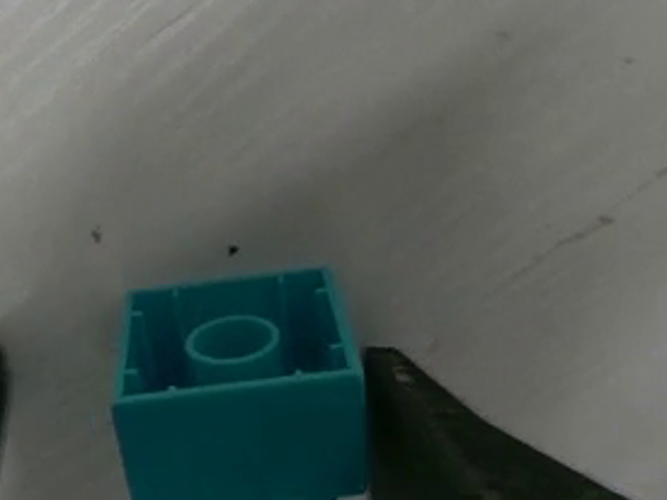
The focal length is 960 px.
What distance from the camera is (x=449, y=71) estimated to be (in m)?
0.137

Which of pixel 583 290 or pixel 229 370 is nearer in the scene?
pixel 229 370

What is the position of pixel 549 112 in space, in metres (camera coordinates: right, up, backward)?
(0.030, 0.020, -0.141)

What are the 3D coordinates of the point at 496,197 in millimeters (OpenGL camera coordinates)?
(24, 8, -146)

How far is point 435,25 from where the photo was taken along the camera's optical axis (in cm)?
13.4

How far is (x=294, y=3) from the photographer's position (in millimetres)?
130

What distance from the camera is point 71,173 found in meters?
0.135

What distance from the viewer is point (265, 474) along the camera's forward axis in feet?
0.406

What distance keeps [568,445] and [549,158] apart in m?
0.052

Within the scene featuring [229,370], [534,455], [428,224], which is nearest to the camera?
[534,455]

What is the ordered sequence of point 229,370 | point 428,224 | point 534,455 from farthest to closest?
point 428,224 > point 229,370 > point 534,455

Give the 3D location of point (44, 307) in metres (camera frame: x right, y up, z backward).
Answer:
(-0.045, -0.009, -0.143)

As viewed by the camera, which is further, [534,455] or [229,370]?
[229,370]

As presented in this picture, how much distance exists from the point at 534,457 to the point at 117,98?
7.3cm

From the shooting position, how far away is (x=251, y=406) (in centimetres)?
11.9

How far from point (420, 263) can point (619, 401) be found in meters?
0.044

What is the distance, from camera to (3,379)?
0.143 m

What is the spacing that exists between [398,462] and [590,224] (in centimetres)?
5.5

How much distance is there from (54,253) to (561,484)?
8.1 centimetres

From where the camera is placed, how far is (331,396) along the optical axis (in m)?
0.120

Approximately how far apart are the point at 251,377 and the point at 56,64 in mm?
51

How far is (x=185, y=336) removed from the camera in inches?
5.63
